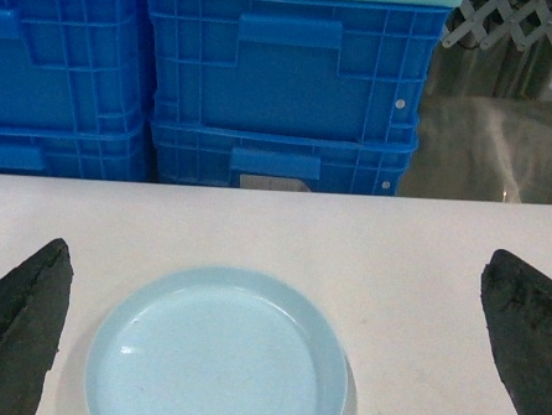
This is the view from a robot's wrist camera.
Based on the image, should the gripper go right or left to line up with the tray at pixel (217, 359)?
left
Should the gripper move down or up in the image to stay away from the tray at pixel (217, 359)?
up
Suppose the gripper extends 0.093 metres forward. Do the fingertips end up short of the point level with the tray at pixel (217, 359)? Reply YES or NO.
YES
